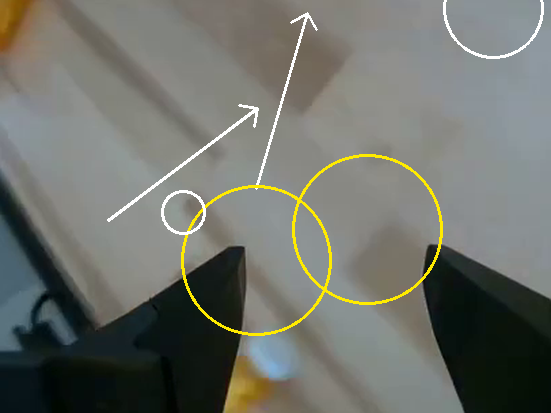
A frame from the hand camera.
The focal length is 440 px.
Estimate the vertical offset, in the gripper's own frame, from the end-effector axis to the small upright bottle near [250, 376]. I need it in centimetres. down 12.0 cm
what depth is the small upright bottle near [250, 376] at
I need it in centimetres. 23.3 cm
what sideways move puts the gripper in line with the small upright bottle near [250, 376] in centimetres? left 3.5 cm
